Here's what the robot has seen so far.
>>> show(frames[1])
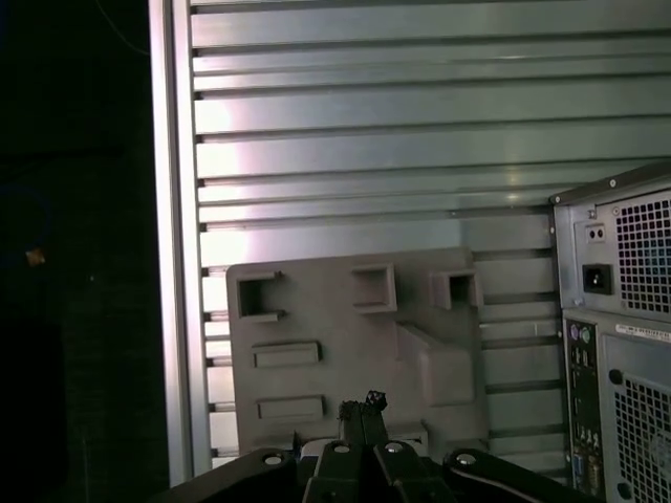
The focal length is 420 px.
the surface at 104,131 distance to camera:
1.177 metres
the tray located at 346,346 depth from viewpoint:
0.361 metres
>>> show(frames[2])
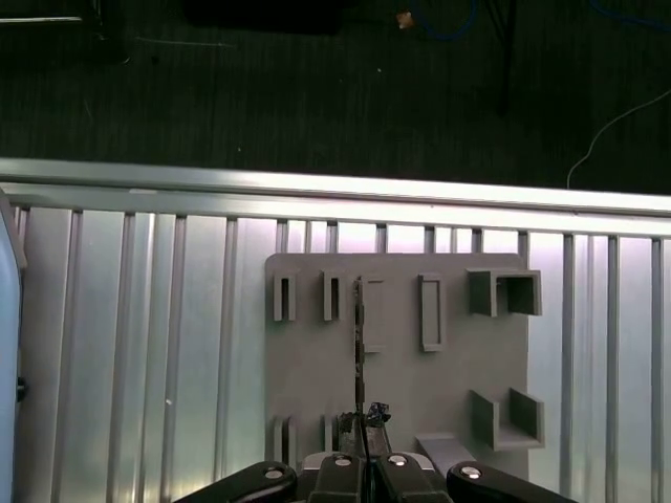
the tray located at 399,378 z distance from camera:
0.326 metres
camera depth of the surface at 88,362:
0.316 metres
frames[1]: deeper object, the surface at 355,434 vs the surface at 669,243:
the surface at 669,243
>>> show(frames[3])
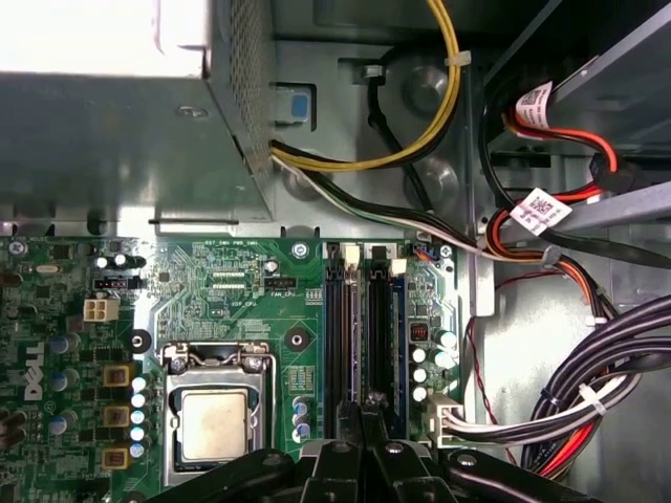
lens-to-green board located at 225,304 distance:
0.200 metres
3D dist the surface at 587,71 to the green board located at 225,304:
0.174 metres
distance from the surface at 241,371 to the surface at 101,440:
0.072 metres
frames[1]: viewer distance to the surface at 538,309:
0.374 metres
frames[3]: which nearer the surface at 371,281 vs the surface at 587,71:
the surface at 587,71
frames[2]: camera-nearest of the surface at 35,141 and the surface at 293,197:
the surface at 293,197
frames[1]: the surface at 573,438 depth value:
0.353 metres
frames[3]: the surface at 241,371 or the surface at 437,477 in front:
the surface at 437,477
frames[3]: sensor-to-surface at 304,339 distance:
0.202 metres
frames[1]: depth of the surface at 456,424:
0.361 metres
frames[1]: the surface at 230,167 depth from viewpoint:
0.370 metres
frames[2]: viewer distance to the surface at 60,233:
0.317 metres
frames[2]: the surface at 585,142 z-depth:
1.222 metres
